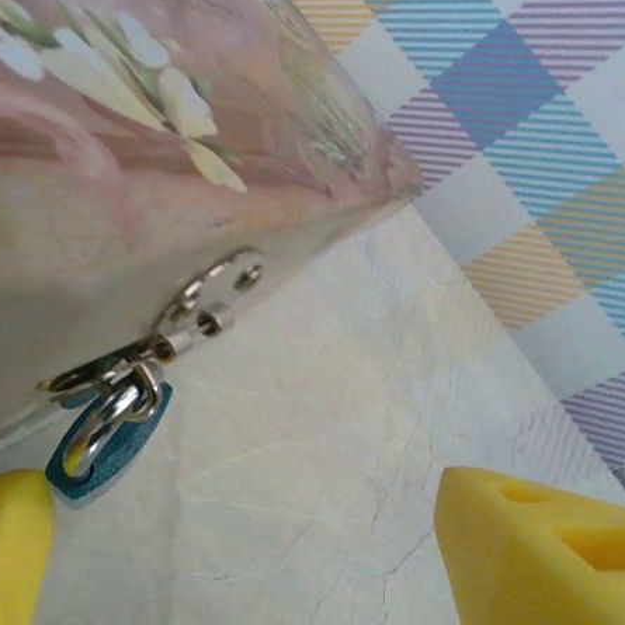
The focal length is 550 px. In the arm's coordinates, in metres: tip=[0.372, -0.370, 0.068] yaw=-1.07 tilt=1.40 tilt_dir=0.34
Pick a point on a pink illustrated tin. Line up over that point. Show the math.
Pink illustrated tin: at (9, 162)
Spot straight below the gripper: (89, 586)
Offset right in the picture ≈ -0.059 m
Offset up in the picture ≈ -0.002 m
Picture right, in the arm's axes = (cos(yaw), sin(yaw)) = (cos(-1.07), sin(-1.07)) = (0.480, -0.877)
Picture up, in the arm's axes = (-sin(yaw), cos(yaw)) = (0.877, 0.480)
Move = offset right · picture right + offset up · picture up = -0.059 · (0.480, -0.877) + (-0.002) · (0.877, 0.480) = (-0.030, 0.051) m
New position = tip + move = (0.372, -0.370) + (-0.030, 0.051) = (0.342, -0.319) m
Length of the move = √((-0.030)² + 0.051²) = 0.059 m
Lined up to begin with (within 0.02 m)? 0.059 ≥ 0.02, so no
